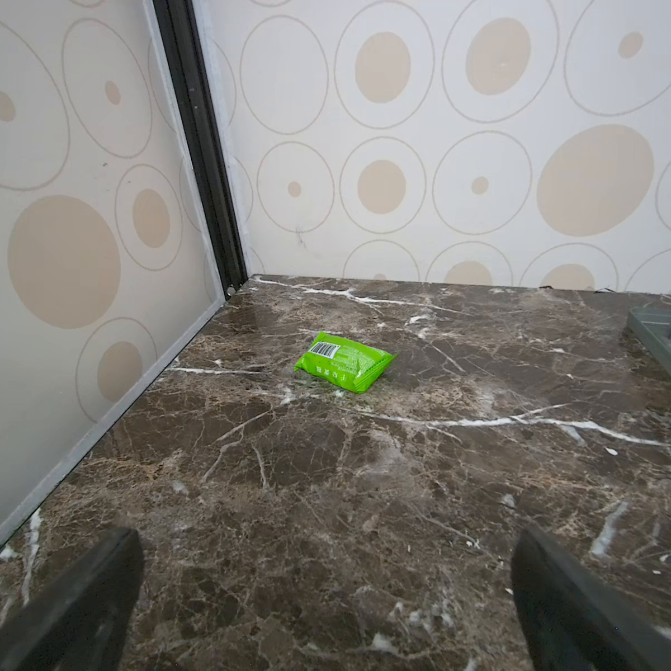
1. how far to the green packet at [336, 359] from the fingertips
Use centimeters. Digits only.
22.3
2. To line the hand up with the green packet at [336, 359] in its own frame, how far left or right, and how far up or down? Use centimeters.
right: 1.1, then down: 7.1
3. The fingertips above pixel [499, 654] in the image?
yes
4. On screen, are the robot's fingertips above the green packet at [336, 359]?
no
